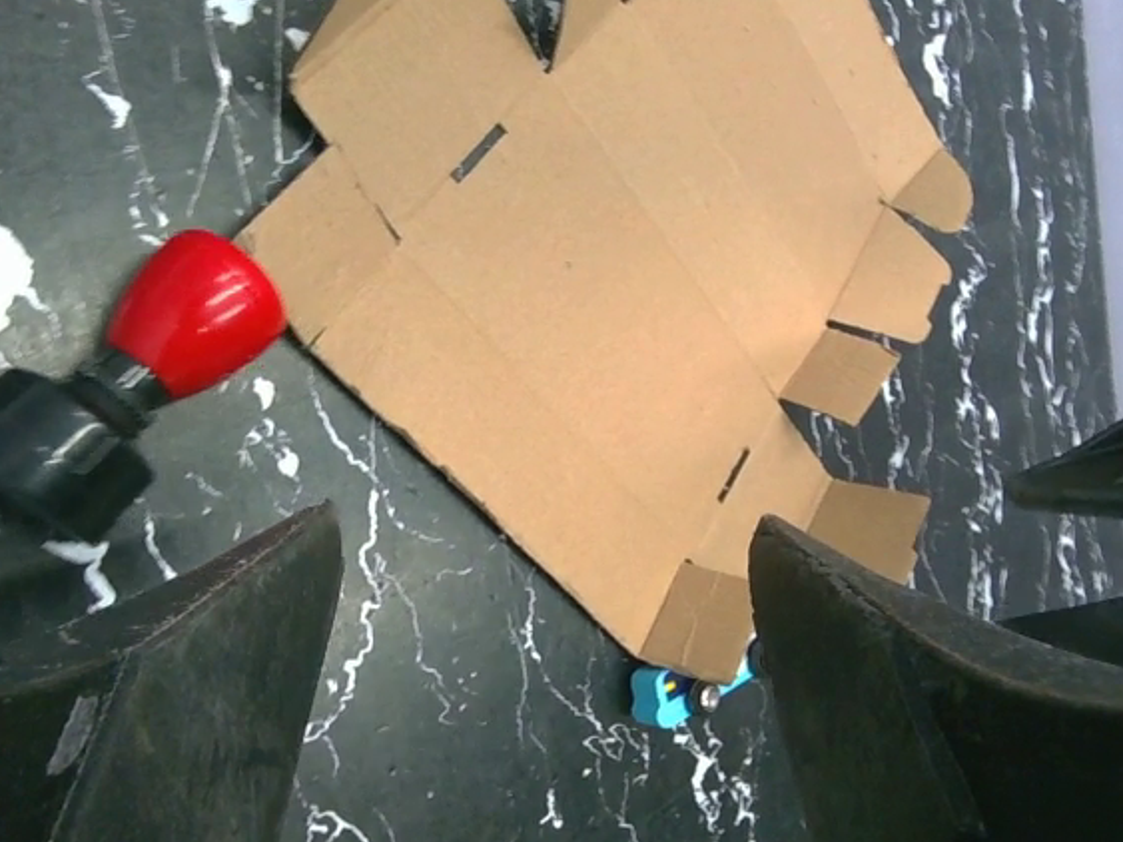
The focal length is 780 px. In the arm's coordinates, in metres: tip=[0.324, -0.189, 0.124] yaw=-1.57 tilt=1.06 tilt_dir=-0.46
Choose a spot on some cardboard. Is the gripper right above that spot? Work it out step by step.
Cardboard: pixel (575, 270)
Where the gripper would land: (317, 503)
Error right in the picture ~ 0.097 m
Error up in the picture ~ 0.084 m
Picture right, in the arm's axes = (cos(yaw), sin(yaw)) = (cos(-1.57), sin(-1.57)) = (0.001, -1.000)
Picture up, in the arm's axes = (-sin(yaw), cos(yaw)) = (1.000, 0.001)
Move = error right * picture right + error up * picture up = 0.097 * (0.001, -1.000) + 0.084 * (1.000, 0.001) = (0.084, -0.097) m
New position = tip + move = (0.324, -0.189) + (0.084, -0.097) = (0.408, -0.286) m
Length of the move = sqrt(0.084**2 + (-0.097)**2) = 0.128 m
Lined up (within 0.02 m)? 0.128 >= 0.02, so no
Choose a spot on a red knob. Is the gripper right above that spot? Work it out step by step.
Red knob: pixel (198, 314)
Where the gripper would land: (317, 503)
Error right in the picture ~ -0.040 m
Error up in the picture ~ 0.049 m
Picture right, in the arm's axes = (cos(yaw), sin(yaw)) = (cos(-1.57), sin(-1.57)) = (0.001, -1.000)
Picture up, in the arm's axes = (-sin(yaw), cos(yaw)) = (1.000, 0.001)
Move = error right * picture right + error up * picture up = -0.040 * (0.001, -1.000) + 0.049 * (1.000, 0.001) = (0.049, 0.040) m
New position = tip + move = (0.324, -0.189) + (0.049, 0.040) = (0.373, -0.149) m
Length of the move = sqrt(0.049**2 + 0.040**2) = 0.063 m
Lined up (within 0.02 m)? 0.063 >= 0.02, so no
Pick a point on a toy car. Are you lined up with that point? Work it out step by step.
Toy car: pixel (669, 699)
Where the gripper would land: (317, 503)
Error right in the picture ~ 0.131 m
Error up in the picture ~ -0.078 m
Picture right, in the arm's axes = (cos(yaw), sin(yaw)) = (cos(-1.57), sin(-1.57)) = (0.001, -1.000)
Picture up, in the arm's axes = (-sin(yaw), cos(yaw)) = (1.000, 0.001)
Move = error right * picture right + error up * picture up = 0.131 * (0.001, -1.000) + (-0.078) * (1.000, 0.001) = (-0.078, -0.131) m
New position = tip + move = (0.324, -0.189) + (-0.078, -0.131) = (0.246, -0.320) m
Length of the move = sqrt((-0.078)**2 + (-0.131)**2) = 0.152 m
Lined up (within 0.02 m)? 0.152 >= 0.02, so no
